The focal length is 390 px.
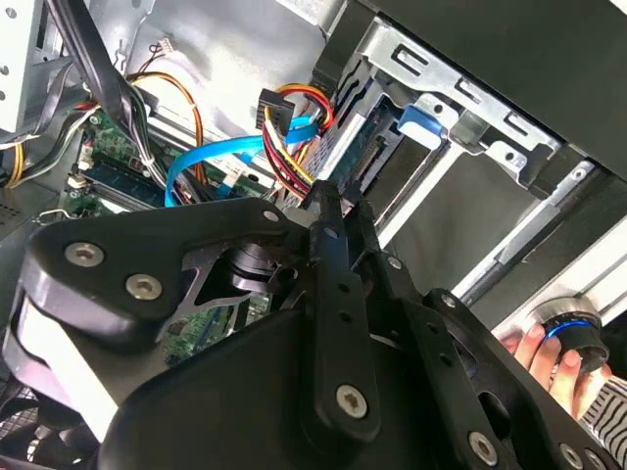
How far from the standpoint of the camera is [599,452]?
82 millimetres

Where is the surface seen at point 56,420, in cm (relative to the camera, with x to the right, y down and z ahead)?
(-21.2, 15.6, 31.9)

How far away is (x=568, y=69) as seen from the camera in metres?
0.120

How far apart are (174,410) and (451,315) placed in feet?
0.267

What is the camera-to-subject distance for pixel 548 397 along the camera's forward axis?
0.093 m

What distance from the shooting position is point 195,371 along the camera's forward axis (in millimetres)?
63

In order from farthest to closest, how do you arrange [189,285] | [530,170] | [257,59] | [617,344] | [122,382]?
[617,344] → [257,59] → [530,170] → [189,285] → [122,382]

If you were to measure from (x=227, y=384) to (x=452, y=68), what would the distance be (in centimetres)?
11.6

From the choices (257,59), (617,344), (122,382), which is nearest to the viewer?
(122,382)

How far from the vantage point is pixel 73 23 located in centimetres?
15.7

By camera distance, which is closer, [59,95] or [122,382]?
[122,382]

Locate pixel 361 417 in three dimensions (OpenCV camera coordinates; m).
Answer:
(0.008, 0.029, 0.062)

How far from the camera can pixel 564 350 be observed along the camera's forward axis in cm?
36.7

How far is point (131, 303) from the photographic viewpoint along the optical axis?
2.58 inches

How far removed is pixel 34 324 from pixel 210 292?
0.138 ft

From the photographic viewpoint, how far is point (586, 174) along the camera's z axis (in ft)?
0.475

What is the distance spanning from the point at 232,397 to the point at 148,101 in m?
0.288

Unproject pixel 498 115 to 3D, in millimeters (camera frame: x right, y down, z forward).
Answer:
(64, -41, 133)

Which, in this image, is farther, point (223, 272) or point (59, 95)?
point (59, 95)

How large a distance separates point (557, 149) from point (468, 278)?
0.063 meters

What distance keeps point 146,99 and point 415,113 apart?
0.751 feet

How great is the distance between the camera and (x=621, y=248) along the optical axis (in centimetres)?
36.3

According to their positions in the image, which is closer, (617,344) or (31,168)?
(31,168)
